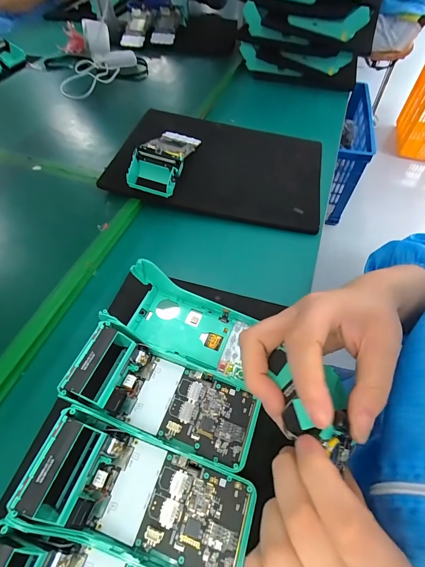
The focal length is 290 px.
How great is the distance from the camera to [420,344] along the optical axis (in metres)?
0.229

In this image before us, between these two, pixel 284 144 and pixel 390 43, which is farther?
pixel 390 43

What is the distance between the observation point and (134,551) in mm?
218

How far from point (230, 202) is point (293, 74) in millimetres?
512

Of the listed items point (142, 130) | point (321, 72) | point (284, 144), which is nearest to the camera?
point (142, 130)

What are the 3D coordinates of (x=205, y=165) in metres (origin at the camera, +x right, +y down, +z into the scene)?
(-0.012, -0.202, 0.494)

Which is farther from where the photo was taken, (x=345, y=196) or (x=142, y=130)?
(x=345, y=196)

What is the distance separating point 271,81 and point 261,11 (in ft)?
0.454

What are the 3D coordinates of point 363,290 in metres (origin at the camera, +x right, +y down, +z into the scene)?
(0.124, 0.006, 0.236)

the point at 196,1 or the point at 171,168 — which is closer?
the point at 171,168

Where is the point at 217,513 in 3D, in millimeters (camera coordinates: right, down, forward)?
(4, 186, 233)

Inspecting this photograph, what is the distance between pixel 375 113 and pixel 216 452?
91.38 inches

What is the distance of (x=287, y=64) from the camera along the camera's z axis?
71.2 centimetres

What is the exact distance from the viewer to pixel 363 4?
589mm

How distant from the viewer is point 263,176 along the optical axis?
490 mm

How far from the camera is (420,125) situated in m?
1.650

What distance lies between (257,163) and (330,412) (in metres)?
0.450

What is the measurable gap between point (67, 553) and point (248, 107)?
0.937m

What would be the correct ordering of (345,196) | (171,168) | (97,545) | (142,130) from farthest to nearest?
(345,196)
(142,130)
(171,168)
(97,545)

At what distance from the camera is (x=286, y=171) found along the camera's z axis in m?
0.510

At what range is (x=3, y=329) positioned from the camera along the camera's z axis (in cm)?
112.8

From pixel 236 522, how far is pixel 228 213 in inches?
14.42

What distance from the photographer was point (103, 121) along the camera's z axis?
33.68 inches
